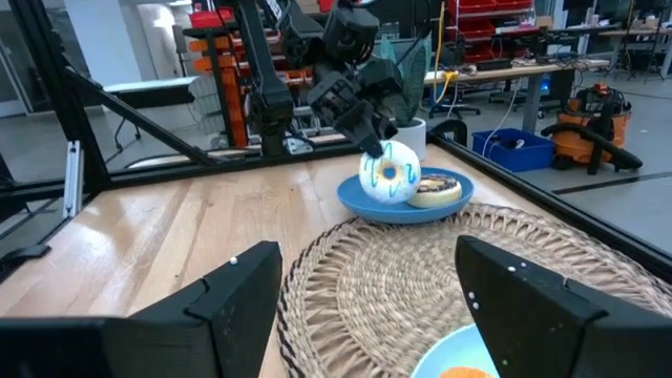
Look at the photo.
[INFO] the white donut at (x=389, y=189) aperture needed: 8.0 centimeters
